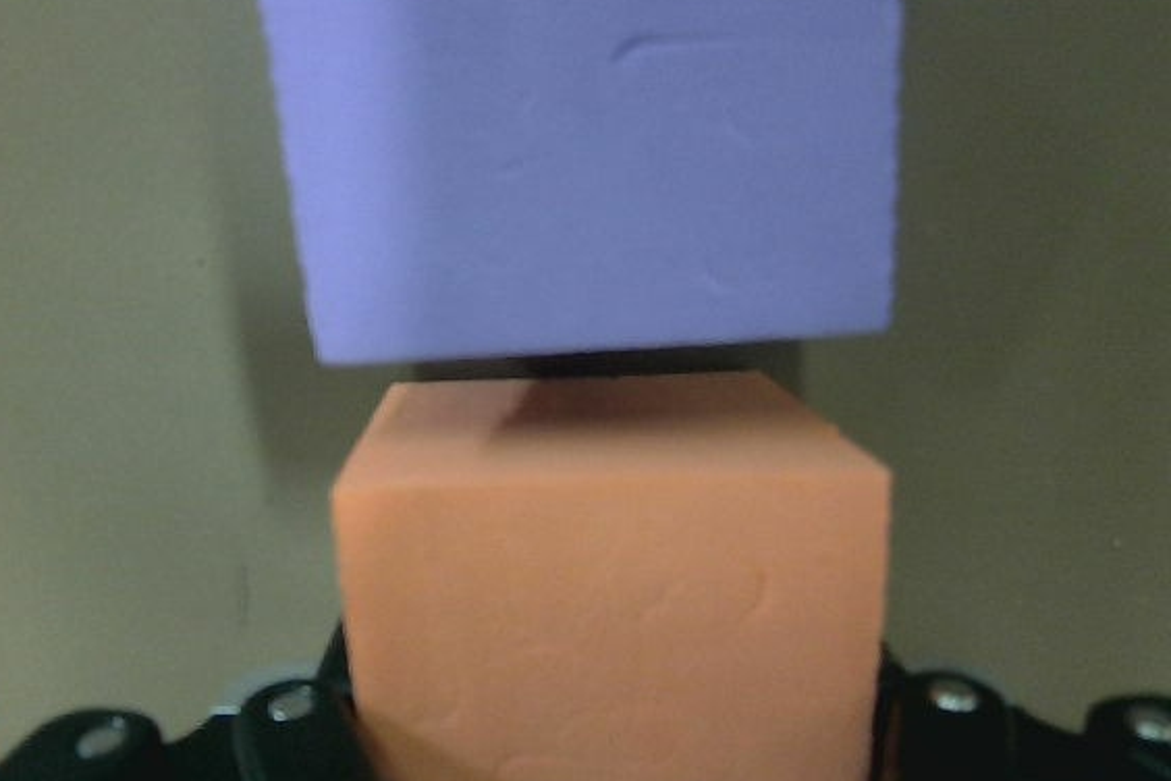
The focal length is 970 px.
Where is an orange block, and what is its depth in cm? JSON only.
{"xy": [609, 615], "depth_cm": 11.0}
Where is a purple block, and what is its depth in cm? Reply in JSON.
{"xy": [572, 98], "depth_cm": 9.5}
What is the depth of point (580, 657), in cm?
11.1
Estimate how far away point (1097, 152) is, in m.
0.155
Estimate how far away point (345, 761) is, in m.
0.097
